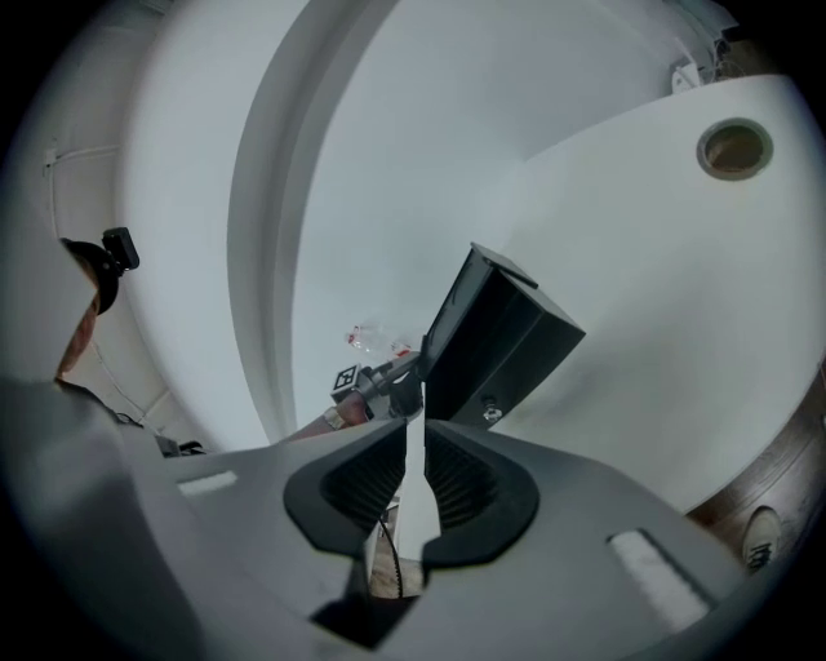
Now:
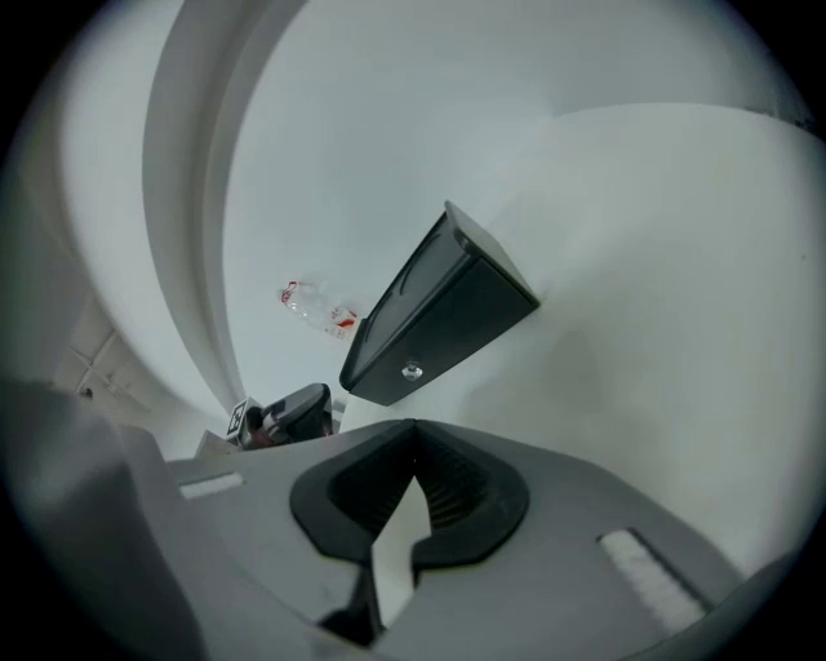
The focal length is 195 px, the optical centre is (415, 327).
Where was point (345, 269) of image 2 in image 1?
[398, 309]
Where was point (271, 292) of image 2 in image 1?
[339, 335]
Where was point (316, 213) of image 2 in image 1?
[373, 269]
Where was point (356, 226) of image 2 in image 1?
[404, 274]
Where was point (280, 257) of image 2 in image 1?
[345, 306]
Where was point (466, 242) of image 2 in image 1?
[489, 261]
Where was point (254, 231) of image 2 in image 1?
[323, 288]
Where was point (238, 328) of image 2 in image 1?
[301, 374]
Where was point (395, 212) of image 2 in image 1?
[431, 259]
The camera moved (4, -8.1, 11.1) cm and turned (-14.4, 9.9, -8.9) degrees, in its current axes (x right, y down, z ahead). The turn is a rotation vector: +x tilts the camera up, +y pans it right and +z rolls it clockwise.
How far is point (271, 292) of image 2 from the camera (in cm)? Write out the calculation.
Match in image 1: (339, 335)
Lens distortion: too large to triangulate
Depth by eye ≈ 52.8 cm
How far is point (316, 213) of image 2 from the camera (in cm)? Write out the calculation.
Match in image 1: (373, 269)
Lens distortion: too large to triangulate
Depth by eye ≈ 37.6 cm
